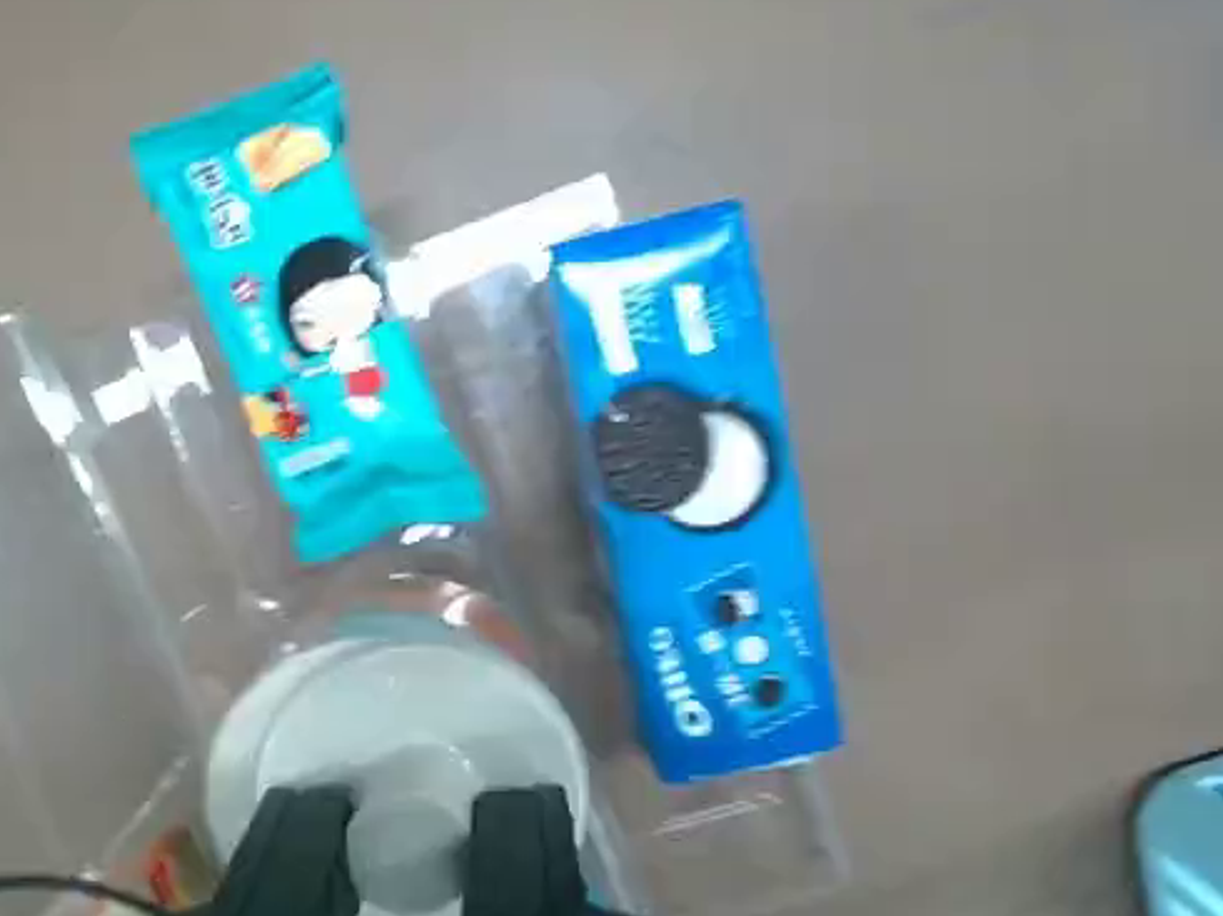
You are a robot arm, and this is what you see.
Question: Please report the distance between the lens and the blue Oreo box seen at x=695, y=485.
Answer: 0.297 m

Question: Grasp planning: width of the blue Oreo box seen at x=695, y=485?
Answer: 0.063 m

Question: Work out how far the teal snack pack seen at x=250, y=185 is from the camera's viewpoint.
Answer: 0.245 m

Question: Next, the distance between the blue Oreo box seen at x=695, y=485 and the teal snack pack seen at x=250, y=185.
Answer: 0.154 m

